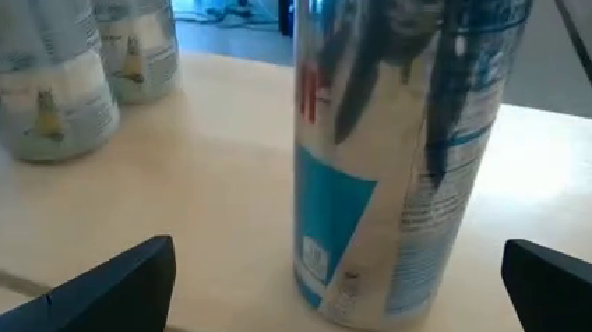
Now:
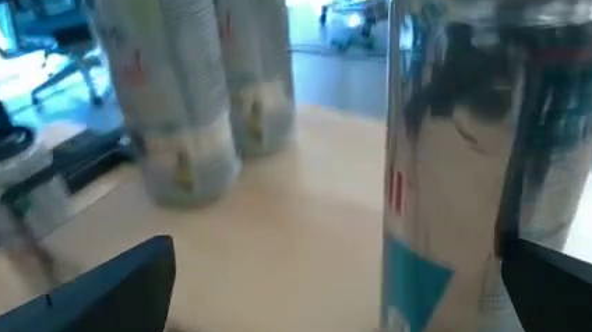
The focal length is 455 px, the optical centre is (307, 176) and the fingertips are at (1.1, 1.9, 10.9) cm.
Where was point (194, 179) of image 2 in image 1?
[63, 126]
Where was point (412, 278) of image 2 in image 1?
[328, 198]
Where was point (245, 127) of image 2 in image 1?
[121, 69]
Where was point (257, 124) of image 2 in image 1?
[135, 65]
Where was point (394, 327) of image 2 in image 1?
[310, 257]
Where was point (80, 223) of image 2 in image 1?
out of view
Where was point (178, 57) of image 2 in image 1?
out of view
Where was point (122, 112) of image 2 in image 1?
out of view
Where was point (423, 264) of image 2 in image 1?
[341, 178]
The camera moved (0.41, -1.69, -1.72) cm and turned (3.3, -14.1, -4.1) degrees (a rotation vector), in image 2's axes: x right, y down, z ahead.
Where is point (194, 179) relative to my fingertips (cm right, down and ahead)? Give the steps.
In image 1: (63, 126)
Lens distortion: small
Without the rotation = (63, 126) rotated by (-3.3, 14.1, 4.1) degrees = (196, 144)
Parallax in y = 144 - 179 = -35 px
Pixels from centre = 144 - 176 = -32 px
Depth = (focal length × move down - pixels from centre × move ahead) / parallax = (455 × (-1.69) - (-32) × (-1.72)) / (-35) = (-768.95 - 55.04) / (-35) = -823.99 / (-35) = 23.5 cm
Right of the camera = (x - centre x) × depth / focal length = (194 - 307) × 23.5 / 455 = -5.8 cm
Down from the camera = (y - centre y) × depth / focal length = (179 - 176) × 23.5 / 455 = 0.2 cm
Offset = (right, down, depth) - fingertips = (-5.8, 0.2, 23.5) - (1.1, 1.9, 10.9) = (-6.9, -1.7, 12.6) cm
Between the fingers? no
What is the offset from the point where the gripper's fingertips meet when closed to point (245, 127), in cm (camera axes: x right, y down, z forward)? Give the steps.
In image 1: (121, 69)
Lens distortion: small
Without the rotation = (121, 69) rotated by (-3.3, 14.1, 4.1) degrees = (250, 94)
Parallax in y = 94 - 127 = -33 px
Pixels from centre = 94 - 176 = -82 px
Depth = (focal length × move down - pixels from centre × move ahead) / parallax = (455 × (-1.69) - (-82) × (-1.72)) / (-33) = (-768.95 - 141.04) / (-33) = -909.99 / (-33) = 27.6 cm
Right of the camera = (x - centre x) × depth / focal length = (245 - 307) × 27.6 / 455 = -3.8 cm
Down from the camera = (y - centre y) × depth / focal length = (127 - 176) × 27.6 / 455 = -3.0 cm
Offset = (right, down, depth) - fingertips = (-3.8, -3.0, 27.6) - (1.1, 1.9, 10.9) = (-4.9, -4.9, 16.7) cm
Between the fingers? no
